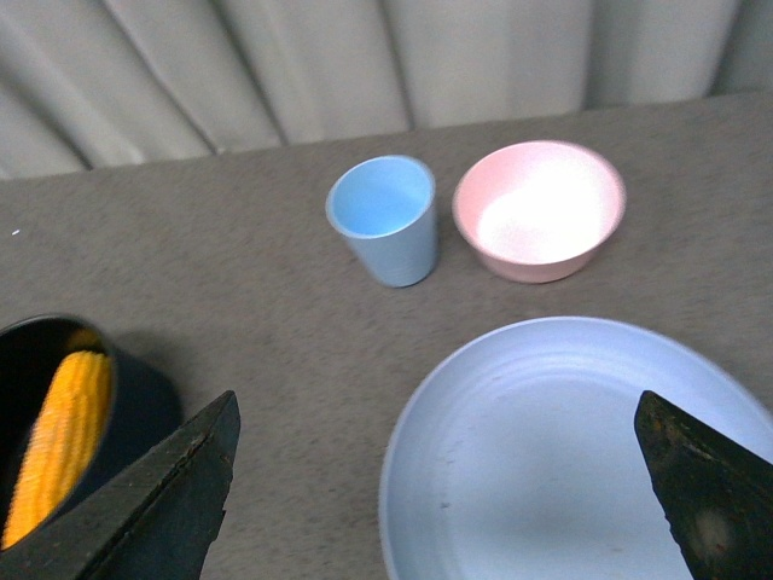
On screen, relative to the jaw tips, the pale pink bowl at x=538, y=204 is higher.
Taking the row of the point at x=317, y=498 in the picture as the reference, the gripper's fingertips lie above it.
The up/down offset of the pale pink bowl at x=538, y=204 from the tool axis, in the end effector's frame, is 6.5 cm down.
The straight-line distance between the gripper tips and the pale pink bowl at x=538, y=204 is 33.5 cm.
